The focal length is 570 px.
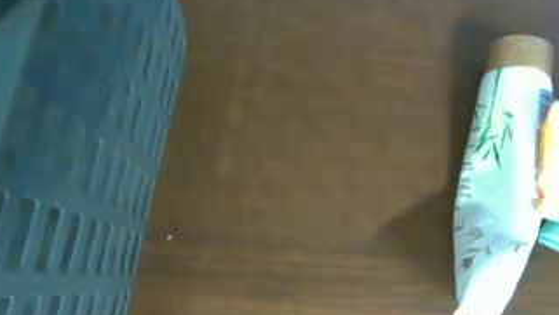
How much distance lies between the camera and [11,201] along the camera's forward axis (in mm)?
214

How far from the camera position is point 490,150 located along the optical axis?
38.0 centimetres

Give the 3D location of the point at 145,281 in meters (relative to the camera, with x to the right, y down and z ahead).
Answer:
(-0.097, 0.091, 0.424)

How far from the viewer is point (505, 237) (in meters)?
0.354

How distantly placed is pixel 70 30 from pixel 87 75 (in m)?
0.029

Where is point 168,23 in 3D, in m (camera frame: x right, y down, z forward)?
(-0.074, -0.091, 0.394)

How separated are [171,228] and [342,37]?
20.0cm

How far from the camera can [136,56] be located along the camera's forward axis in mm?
336

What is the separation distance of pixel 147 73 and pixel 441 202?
226 mm

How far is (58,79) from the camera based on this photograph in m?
0.240

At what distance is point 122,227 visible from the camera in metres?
0.364

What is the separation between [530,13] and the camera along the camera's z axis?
0.442m

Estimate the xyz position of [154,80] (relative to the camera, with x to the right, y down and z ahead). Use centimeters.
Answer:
(-8.0, -5.0, 38.0)

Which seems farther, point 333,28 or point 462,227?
point 333,28

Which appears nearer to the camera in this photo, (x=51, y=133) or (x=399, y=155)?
(x=51, y=133)

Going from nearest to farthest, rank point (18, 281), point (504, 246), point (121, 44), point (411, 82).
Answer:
1. point (18, 281)
2. point (121, 44)
3. point (504, 246)
4. point (411, 82)

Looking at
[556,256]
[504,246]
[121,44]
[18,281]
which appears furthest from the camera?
[556,256]

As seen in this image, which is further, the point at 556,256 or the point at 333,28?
the point at 333,28

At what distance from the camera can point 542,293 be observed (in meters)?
0.389

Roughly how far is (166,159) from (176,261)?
0.079 meters

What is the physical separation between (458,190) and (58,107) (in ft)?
0.876

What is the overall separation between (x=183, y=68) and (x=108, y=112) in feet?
0.535

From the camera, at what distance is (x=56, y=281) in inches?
10.48
